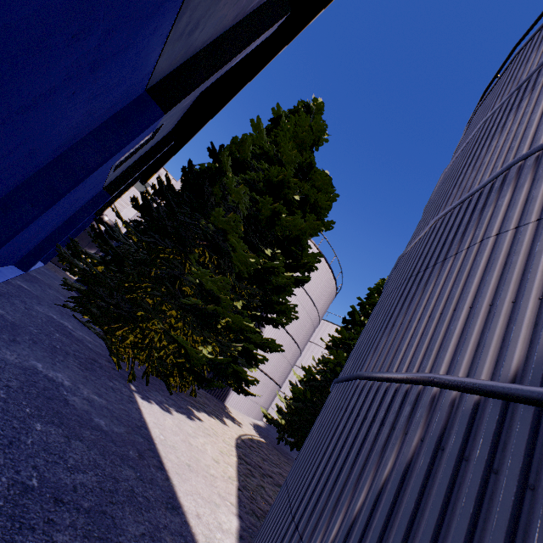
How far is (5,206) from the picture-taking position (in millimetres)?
4266

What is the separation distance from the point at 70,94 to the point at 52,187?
203cm

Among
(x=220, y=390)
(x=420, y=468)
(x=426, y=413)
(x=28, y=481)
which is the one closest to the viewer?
(x=420, y=468)

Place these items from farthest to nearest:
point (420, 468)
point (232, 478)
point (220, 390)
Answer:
1. point (220, 390)
2. point (232, 478)
3. point (420, 468)

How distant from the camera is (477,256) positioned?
116 inches

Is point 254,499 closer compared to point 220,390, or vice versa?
point 254,499

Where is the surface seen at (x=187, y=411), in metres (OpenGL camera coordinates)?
(-2.75, -4.59, -8.93)

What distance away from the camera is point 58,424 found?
3.70 meters

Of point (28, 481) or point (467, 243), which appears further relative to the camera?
point (467, 243)

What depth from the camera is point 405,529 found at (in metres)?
1.82

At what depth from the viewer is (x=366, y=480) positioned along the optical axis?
2.37 metres

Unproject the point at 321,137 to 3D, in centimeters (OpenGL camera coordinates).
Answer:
(217, 587, -1185)

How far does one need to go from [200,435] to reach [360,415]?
5932 mm

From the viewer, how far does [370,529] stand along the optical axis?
202 cm

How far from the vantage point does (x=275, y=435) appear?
18203mm

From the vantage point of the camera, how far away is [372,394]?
319cm

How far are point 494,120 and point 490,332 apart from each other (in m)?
5.38

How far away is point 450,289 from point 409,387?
1.21 metres

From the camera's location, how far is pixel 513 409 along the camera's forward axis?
1729 millimetres

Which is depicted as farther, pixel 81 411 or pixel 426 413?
pixel 81 411

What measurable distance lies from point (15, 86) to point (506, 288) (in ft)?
15.1

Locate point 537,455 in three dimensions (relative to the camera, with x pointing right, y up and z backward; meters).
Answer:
(1.46, -1.01, -1.49)

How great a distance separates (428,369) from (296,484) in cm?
254
